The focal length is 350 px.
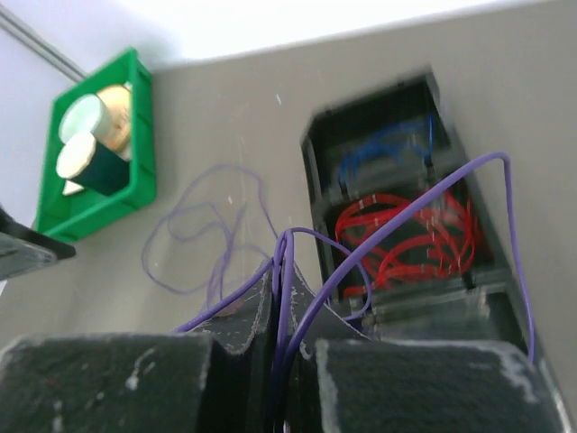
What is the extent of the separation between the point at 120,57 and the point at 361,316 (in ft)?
2.402

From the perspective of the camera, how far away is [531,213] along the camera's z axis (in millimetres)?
370

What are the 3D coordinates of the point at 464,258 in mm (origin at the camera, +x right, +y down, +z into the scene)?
(189, 42, 375)

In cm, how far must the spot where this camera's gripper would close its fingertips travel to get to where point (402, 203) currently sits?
27.5

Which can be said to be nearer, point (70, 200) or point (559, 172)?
point (559, 172)

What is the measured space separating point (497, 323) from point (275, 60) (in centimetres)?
53.0

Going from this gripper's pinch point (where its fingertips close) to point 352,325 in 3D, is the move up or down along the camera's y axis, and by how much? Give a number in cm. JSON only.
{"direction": "down", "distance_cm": 8.2}

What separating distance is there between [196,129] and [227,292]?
1.052 ft

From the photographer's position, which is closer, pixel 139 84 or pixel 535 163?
pixel 535 163

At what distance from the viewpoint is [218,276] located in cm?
50.6

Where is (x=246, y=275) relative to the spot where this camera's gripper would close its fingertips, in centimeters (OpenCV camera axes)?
(-5.4, 5.7, 34.0)

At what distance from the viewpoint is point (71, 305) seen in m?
0.615

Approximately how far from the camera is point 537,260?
1.156 ft

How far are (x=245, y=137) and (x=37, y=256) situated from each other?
1.130 feet

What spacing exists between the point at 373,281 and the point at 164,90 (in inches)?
23.64

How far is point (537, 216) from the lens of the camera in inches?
14.43

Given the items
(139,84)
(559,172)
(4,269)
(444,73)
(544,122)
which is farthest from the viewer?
(139,84)

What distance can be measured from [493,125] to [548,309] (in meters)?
0.218

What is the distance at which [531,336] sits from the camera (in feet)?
0.880

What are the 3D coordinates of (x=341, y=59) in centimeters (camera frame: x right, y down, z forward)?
(8.5, -25.5, 56.3)

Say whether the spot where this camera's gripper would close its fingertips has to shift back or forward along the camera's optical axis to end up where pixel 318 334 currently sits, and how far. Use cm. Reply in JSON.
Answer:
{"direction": "back", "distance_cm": 7.4}

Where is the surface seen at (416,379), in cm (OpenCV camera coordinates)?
(1.2, 1.5, 3.2)

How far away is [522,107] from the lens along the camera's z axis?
0.415 m

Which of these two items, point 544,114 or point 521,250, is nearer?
point 521,250

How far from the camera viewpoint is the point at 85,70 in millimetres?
900

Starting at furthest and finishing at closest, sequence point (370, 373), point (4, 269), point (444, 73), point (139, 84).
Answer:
1. point (139, 84)
2. point (444, 73)
3. point (4, 269)
4. point (370, 373)

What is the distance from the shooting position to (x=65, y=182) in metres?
0.730
